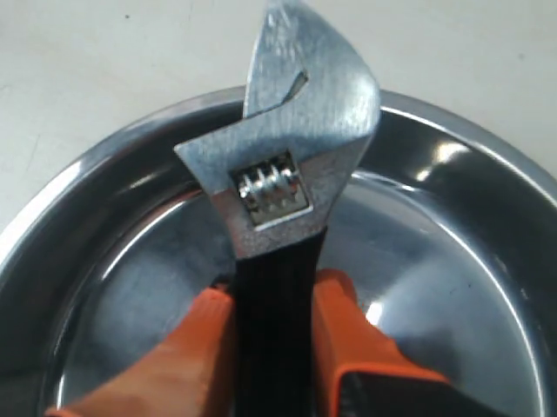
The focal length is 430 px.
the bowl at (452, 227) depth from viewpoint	169 mm
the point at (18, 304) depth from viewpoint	147 mm
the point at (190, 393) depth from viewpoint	64 mm
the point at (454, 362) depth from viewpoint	164 mm
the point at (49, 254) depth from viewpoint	149 mm
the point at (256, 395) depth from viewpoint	114 mm
